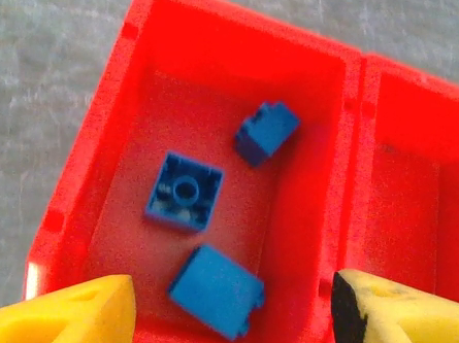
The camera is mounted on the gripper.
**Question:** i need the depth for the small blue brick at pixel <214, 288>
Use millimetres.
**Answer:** 201

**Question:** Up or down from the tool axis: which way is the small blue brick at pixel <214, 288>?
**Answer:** down

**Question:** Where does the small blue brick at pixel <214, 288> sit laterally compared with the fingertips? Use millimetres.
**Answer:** left by 8

